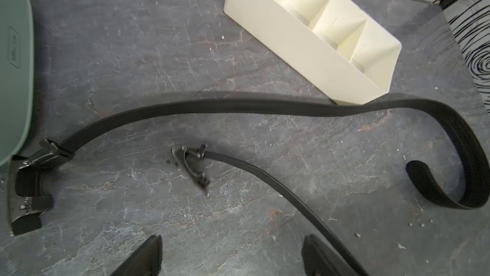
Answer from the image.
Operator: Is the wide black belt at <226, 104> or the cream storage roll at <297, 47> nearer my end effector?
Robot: The nearer one: the wide black belt.
